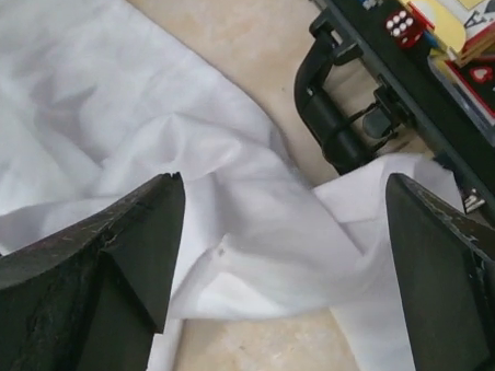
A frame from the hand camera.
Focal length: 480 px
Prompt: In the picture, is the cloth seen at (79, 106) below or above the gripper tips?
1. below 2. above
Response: 2

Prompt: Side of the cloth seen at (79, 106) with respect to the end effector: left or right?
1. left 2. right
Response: 1

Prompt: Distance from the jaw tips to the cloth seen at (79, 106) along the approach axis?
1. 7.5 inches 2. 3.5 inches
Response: 1

